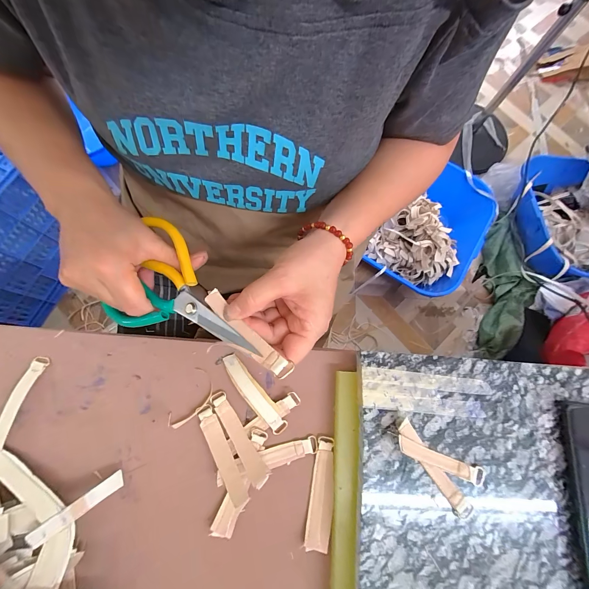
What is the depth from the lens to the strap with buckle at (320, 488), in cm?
27.2
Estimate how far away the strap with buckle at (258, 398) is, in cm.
29.0
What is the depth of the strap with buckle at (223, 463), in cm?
26.7
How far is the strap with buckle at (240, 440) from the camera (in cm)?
27.2
